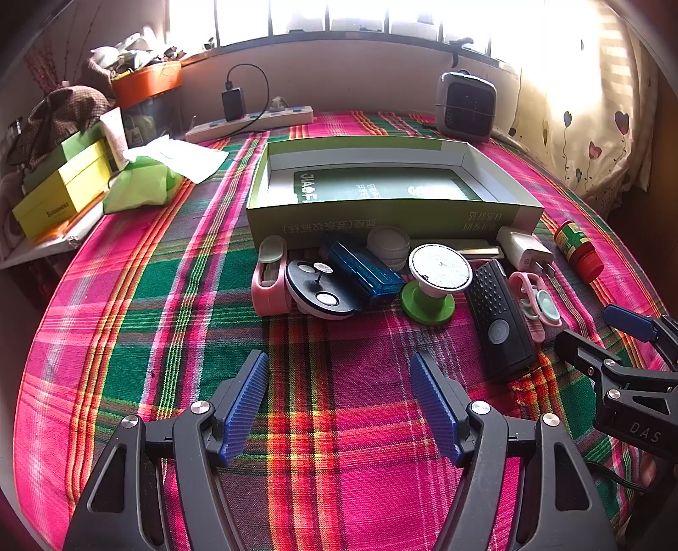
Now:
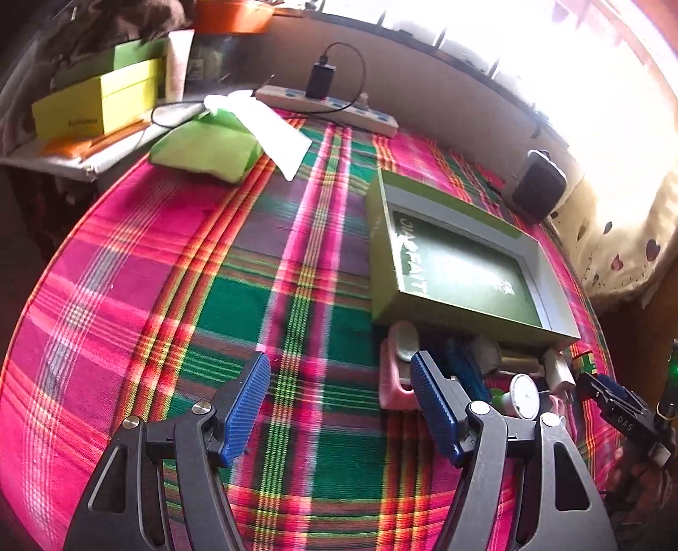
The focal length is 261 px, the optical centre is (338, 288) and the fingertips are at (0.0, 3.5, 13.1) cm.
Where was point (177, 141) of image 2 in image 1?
[117, 191]
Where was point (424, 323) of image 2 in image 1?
[298, 232]
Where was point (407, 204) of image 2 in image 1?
[307, 162]
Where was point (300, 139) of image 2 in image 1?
[216, 153]
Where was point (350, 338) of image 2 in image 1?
[240, 271]
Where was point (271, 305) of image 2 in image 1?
[180, 267]
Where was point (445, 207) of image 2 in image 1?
[347, 149]
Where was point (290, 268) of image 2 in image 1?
[197, 240]
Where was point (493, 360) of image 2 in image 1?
[398, 246]
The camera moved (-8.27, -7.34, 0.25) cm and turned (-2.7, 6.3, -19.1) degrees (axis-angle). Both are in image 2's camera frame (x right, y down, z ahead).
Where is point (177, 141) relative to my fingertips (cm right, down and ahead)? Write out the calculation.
In image 1: (117, 191)
Lens distortion: too large to triangulate
Depth: about 16.1 cm
Right of the camera: about -13.3 cm
Down from the camera: about -12.1 cm
From the fingertips = (right, down, depth) - fingertips = (-13.3, -12.1, 16.1) - (0.0, 3.5, 13.1) = (-13.3, -15.6, 3.0) cm
Between the fingers? no
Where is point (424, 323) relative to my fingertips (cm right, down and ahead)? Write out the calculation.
In image 1: (298, 232)
Lens distortion: small
Corrected for the turn = (298, 232) rotated by (2.7, -6.3, 19.1) degrees = (291, 203)
Disparity in x = 291 - 424 = -133 px
Pixels from centre = 291 - 338 = -47 px
Depth = (focal length * move right - pixels from centre * move ahead) / disparity = (261 * (-8.27) - (-47) * 0.25) / (-133) = (-2158.47 - (-11.75)) / (-133) = -2146.72 / (-133) = 16.1 cm
Right of the camera: about 5.6 cm
Down from the camera: about 2.3 cm
From the fingertips = (right, down, depth) - fingertips = (5.6, 2.3, 16.1) - (0.0, 3.5, 13.1) = (5.6, -1.2, 3.0) cm
Between the fingers? no
